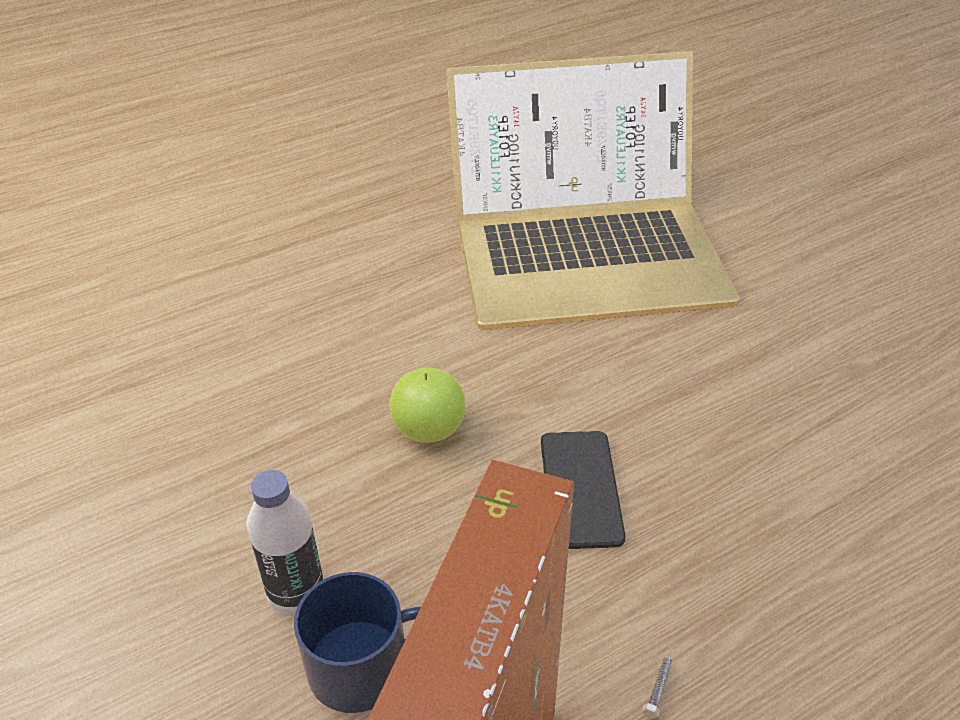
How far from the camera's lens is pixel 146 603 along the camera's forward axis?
88.0cm

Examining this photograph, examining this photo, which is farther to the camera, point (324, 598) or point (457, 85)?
point (457, 85)

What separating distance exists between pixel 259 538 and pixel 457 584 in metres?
0.311

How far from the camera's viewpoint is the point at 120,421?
3.451 feet

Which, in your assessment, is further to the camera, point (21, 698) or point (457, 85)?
point (457, 85)

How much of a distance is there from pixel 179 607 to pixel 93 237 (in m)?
0.642

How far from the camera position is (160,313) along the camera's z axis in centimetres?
118.9

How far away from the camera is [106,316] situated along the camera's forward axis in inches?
46.68

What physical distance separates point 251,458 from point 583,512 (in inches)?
13.98

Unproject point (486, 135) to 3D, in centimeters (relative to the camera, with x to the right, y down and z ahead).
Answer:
(0.9, -30.1, 127.4)

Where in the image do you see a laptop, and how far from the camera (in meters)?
(580,191), 1.312 meters

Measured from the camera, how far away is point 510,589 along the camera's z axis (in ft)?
1.753

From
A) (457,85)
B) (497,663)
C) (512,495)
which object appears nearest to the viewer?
(497,663)

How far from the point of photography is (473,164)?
1284mm

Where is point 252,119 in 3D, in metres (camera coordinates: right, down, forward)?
(-0.371, -0.392, 1.550)

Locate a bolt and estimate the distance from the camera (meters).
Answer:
(657, 690), 0.800 meters

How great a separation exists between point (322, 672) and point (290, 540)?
110 mm

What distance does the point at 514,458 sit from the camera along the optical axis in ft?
3.297

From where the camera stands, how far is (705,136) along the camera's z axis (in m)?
1.492
